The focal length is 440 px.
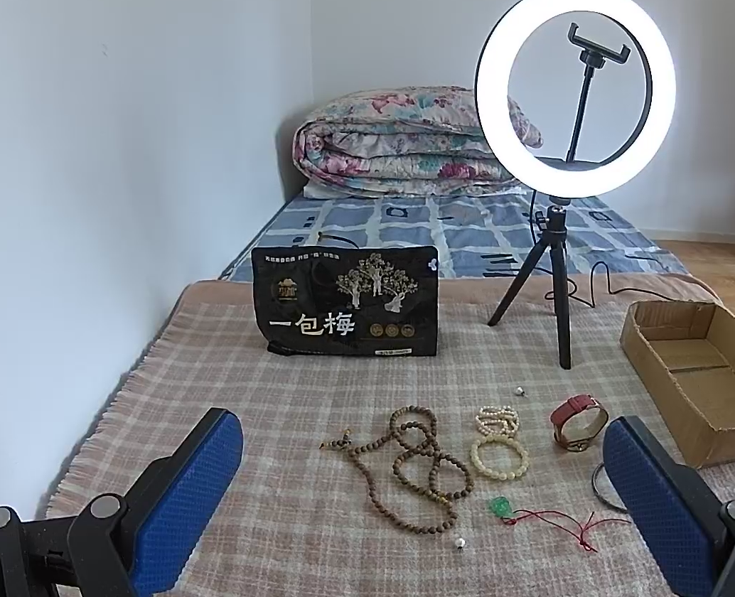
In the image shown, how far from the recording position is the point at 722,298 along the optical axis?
1232 millimetres

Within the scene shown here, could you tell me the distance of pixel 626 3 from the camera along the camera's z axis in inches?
12.95

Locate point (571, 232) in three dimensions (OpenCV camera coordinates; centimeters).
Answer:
(49.4, -16.1, 97.7)

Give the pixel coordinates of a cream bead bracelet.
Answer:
(500, 457)

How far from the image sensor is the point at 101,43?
0.43 m

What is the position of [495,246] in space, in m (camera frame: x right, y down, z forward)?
(0.281, -0.115, 0.931)

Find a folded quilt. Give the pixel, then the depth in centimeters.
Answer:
[402,141], 122.9 centimeters

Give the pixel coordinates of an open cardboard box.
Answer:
(711, 379)

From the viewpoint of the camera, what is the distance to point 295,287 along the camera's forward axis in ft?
1.80

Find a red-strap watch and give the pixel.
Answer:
[576,421]

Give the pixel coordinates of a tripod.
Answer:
(566, 283)

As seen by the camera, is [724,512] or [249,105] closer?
[724,512]

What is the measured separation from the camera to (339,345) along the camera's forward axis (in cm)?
56.6

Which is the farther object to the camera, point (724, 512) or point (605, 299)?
point (605, 299)

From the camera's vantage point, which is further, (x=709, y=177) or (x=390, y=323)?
(x=709, y=177)

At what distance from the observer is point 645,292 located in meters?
0.67

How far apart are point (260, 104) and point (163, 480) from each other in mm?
1155

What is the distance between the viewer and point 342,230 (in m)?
1.06

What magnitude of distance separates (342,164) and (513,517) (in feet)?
3.62

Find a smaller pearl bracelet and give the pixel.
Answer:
[496, 419]

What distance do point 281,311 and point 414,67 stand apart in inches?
54.64

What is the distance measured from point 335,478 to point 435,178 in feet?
3.46

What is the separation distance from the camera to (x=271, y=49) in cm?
110.1
